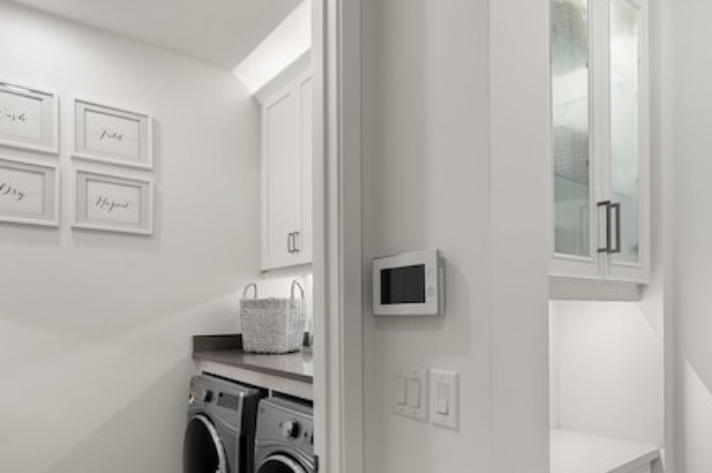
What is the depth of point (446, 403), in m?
0.999
